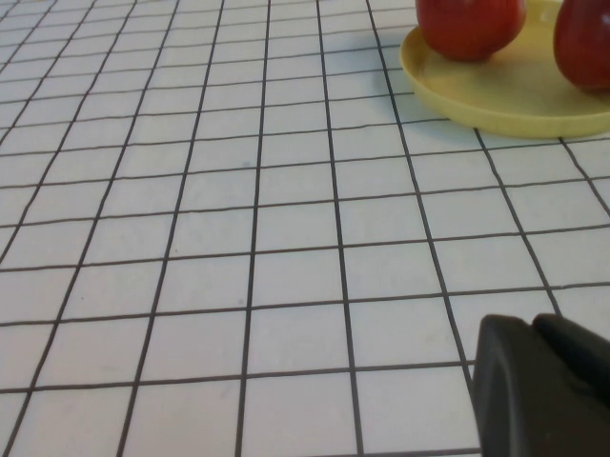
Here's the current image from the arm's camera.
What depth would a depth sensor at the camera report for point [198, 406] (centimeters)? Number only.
25.0

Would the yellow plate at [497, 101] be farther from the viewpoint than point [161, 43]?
nope

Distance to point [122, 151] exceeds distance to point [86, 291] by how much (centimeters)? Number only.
10.0

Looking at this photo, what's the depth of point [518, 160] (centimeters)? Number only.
35.1

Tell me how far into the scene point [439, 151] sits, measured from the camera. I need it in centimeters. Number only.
36.6

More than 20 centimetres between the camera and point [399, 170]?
yep

